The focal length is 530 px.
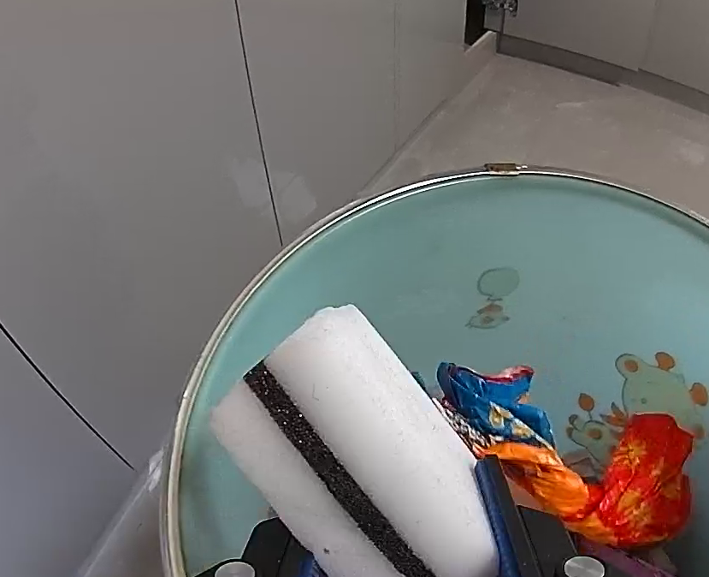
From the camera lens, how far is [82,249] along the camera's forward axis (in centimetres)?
47.2

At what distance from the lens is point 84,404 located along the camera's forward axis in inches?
20.78

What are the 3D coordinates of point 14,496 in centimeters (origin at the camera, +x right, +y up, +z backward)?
(-37.1, -20.8, -44.8)

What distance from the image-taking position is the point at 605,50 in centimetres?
142.6

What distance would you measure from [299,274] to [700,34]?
166.5 cm

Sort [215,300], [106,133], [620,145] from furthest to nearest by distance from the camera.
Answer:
[620,145], [215,300], [106,133]

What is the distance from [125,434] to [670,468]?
61.0 cm

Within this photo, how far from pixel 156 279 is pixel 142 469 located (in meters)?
0.275

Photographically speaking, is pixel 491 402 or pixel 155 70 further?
pixel 155 70

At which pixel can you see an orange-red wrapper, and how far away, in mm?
[644, 484], 183 mm

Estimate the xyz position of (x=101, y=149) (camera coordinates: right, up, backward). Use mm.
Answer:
(-241, 136, -451)

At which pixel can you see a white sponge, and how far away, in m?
[357,449], 0.083 m

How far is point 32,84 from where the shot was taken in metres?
0.354

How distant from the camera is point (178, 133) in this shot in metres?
0.539

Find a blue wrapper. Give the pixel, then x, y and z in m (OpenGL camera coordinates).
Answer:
(486, 398), at (0.052, -0.043, -0.202)

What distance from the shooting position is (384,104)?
98.1 cm

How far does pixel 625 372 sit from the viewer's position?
9.25 inches

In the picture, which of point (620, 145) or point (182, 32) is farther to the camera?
point (620, 145)

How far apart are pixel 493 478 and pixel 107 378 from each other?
1.848ft

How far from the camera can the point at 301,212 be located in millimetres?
847
